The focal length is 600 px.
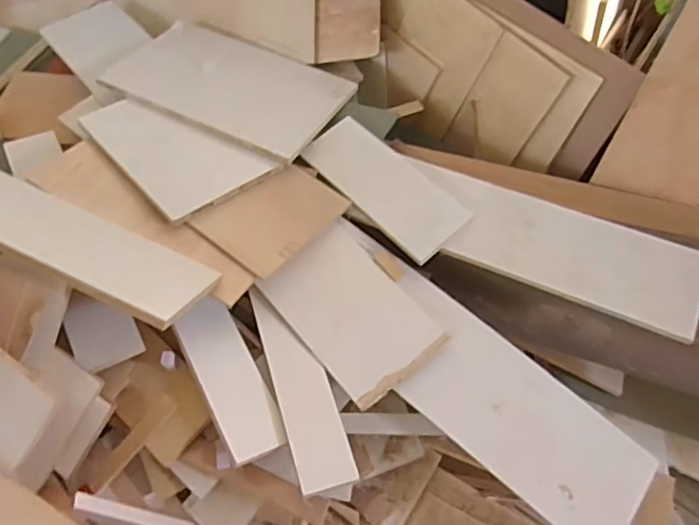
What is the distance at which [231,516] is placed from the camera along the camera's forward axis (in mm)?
1051

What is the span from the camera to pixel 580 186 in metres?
1.290

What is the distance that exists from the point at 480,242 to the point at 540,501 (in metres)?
0.463

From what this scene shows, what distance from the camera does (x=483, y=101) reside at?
1.349 metres

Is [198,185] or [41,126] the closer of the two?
[198,185]

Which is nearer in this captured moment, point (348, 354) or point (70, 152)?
point (348, 354)

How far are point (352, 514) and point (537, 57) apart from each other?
99.8cm

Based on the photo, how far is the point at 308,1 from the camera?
1.432m

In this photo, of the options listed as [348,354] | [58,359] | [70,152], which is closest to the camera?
[58,359]

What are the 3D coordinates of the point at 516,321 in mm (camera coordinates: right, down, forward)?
(345, 120, 1246)

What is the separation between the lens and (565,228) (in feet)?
3.764

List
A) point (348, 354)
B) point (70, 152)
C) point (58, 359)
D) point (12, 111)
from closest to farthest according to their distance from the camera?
point (58, 359), point (348, 354), point (70, 152), point (12, 111)

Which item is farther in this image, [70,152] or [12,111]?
[12,111]

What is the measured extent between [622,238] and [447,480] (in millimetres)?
591

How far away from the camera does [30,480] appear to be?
3.000 feet

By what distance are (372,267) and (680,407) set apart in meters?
0.780

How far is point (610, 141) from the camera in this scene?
122.2 cm

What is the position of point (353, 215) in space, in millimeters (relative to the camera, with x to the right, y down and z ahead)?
(9, -98, 1208)

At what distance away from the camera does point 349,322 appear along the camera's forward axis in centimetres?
113.3

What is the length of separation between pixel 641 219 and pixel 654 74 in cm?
31.7

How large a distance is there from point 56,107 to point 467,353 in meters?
1.047

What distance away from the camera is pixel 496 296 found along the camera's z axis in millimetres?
1246

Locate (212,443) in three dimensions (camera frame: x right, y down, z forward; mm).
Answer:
(-232, 303, 1035)
